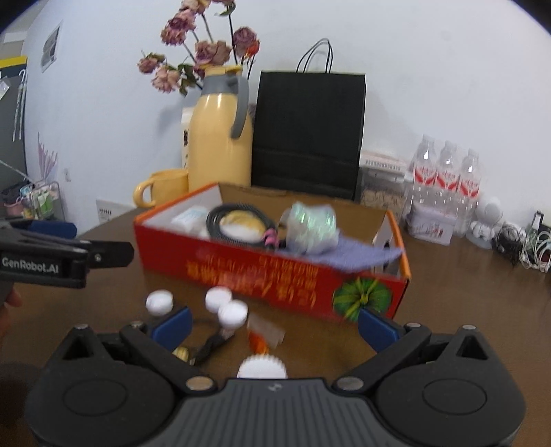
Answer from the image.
Checking: how far is the point at [225, 296] from my camera right now (inches)? Answer in JSON.
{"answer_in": 10.8}
Is it the case that the point at [312, 41] is closer to the camera than the point at [183, 259]? Answer in JSON.
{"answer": false}
What depth would a depth sensor at the camera report for the point at [230, 295] (inches)? Answer in JSON.
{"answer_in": 10.9}
Guess how far the point at [381, 72] is from the lens. (Unit: inches) Answer in JSON.
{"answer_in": 19.1}
Give me the range from the camera to the point at [258, 265]. (Unit: inches) Answer in JSON.
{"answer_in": 10.0}
Find the depth of the point at [194, 308]. (Unit: inches) Answer in JSON.
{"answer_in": 10.4}
how far away is the point at [183, 259] from the point at [225, 296]
(Unit: inches) Answer in JSON.
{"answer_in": 2.7}
